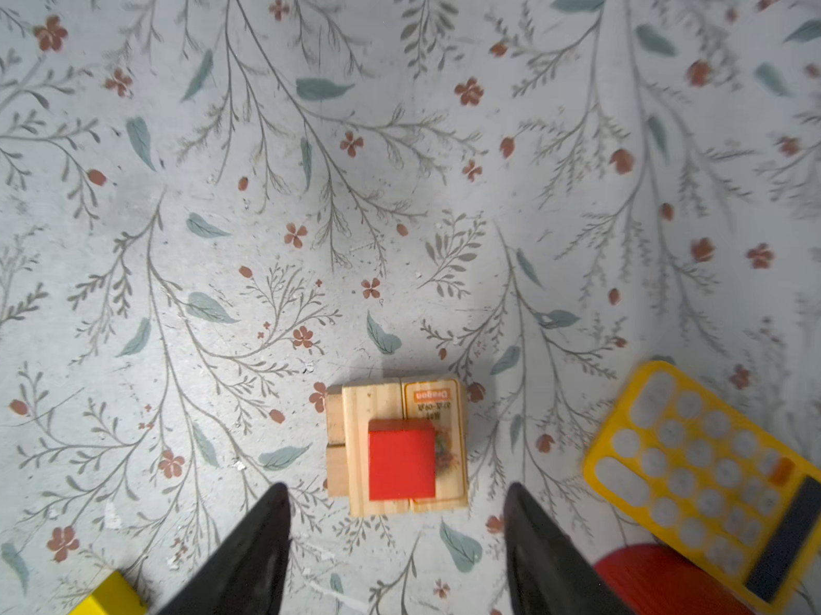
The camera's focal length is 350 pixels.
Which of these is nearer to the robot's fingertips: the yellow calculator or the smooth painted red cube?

the smooth painted red cube

